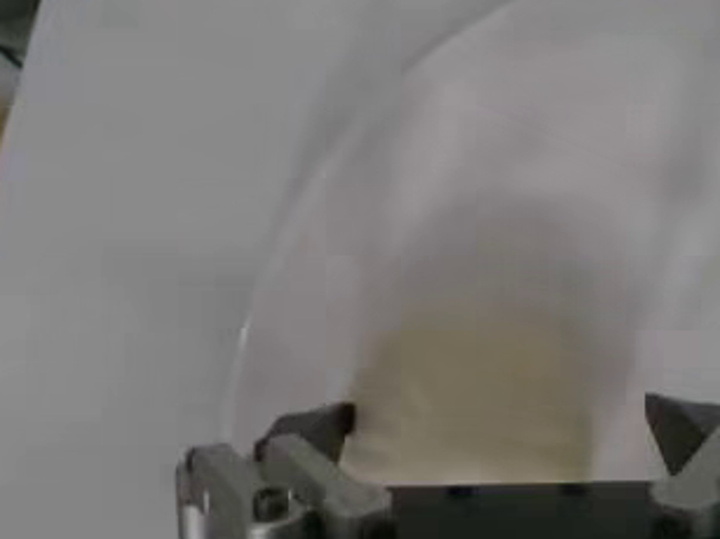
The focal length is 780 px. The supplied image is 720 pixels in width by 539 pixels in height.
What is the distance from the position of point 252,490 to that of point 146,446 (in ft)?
0.441

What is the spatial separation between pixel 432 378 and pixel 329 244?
0.055 meters

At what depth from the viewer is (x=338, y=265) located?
0.803ft

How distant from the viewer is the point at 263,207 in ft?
0.888

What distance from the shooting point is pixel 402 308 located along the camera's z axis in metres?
0.250

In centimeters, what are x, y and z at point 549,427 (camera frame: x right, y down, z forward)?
(6.2, 5.2, 24.7)

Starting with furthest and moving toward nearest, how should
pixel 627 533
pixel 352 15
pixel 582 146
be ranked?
1. pixel 352 15
2. pixel 582 146
3. pixel 627 533

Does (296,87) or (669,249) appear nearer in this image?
(669,249)

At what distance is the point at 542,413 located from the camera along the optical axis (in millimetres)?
247

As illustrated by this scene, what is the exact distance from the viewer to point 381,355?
25.2 centimetres

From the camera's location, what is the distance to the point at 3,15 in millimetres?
927

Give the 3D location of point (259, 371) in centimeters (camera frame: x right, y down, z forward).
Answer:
(-3.0, 3.1, 24.7)

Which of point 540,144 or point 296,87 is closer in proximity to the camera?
point 540,144

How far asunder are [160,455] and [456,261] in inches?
4.76

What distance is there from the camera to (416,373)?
0.252 meters

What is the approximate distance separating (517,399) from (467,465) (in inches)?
1.05

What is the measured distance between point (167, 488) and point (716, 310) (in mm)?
193

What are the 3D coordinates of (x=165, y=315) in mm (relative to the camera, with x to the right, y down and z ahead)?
(-65, 15, 277)

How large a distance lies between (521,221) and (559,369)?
1.96 inches

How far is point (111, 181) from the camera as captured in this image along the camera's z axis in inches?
11.07

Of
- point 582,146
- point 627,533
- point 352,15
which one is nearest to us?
point 627,533

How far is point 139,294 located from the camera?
27.9 centimetres

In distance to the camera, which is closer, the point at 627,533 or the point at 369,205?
the point at 627,533
